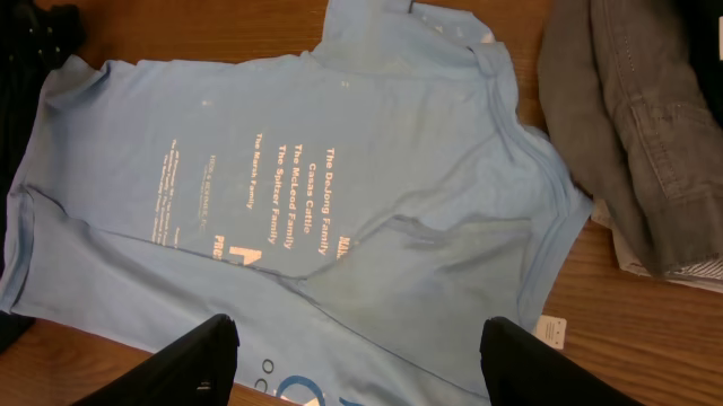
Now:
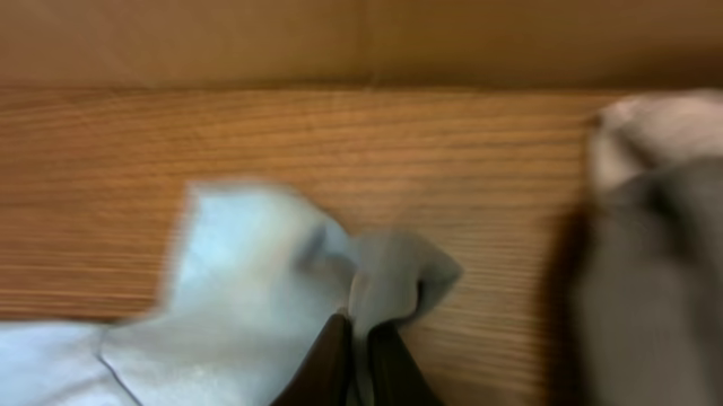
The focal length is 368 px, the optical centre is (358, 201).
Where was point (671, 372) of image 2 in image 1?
[578, 25]
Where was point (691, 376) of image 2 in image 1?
[584, 23]
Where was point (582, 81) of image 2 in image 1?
out of view
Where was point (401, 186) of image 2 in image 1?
out of view
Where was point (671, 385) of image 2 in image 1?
[577, 30]
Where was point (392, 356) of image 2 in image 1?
on the gripper
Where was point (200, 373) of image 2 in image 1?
[365, 79]
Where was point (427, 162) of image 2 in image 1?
out of view
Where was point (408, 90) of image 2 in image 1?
out of view
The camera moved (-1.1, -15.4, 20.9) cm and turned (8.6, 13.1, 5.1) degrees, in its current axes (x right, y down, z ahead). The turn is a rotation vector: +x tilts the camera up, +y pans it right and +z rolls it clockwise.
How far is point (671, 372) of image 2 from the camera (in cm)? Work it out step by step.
Same point in image 1: (578, 25)
Lens distortion: small
Without the rotation = (578, 25) rotated by (-8.6, -13.1, -5.1) degrees = (456, 89)
Shift in y = 89 - 372 = -283 px
Pixels from centre = 89 - 201 = -112 px
Depth = (focal length * move down - pixels from centre * move ahead) / shift = (368 * (-15.4) - (-112) * 20.9) / (-283) = (-5667.2 - (-2340.8)) / (-283) = -3326.4 / (-283) = 11.8 cm
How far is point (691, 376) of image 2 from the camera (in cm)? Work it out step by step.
Same point in image 1: (584, 23)
Lens distortion: small
Without the rotation = (584, 23) rotated by (-8.6, -13.1, -5.1) degrees = (460, 87)
Shift in y = 87 - 376 = -289 px
Pixels from centre = 87 - 201 = -114 px
Depth = (focal length * move down - pixels from centre * move ahead) / shift = (368 * (-15.4) - (-114) * 20.9) / (-289) = (-5667.2 - (-2382.6)) / (-289) = -3284.6 / (-289) = 11.4 cm
